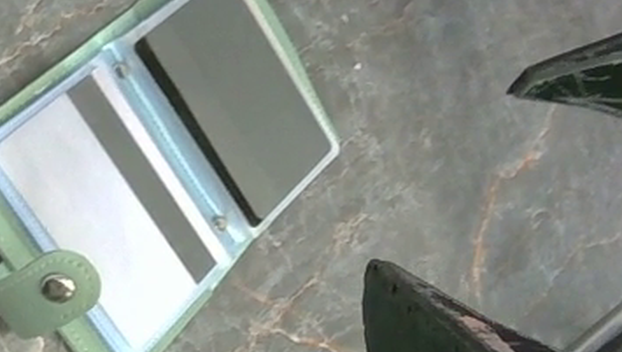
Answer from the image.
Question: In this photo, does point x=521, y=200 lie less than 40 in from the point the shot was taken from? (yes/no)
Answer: yes

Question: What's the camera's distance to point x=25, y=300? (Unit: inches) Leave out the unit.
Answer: 8.2

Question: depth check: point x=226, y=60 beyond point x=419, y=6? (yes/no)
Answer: no

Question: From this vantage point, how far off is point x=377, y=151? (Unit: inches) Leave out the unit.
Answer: 15.1

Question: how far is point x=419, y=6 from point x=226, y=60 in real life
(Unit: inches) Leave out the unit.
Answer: 6.7

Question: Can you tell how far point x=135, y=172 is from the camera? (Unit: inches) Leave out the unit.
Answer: 10.3

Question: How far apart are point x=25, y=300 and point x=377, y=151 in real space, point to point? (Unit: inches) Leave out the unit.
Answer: 8.5

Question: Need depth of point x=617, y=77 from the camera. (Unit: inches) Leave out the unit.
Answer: 10.8

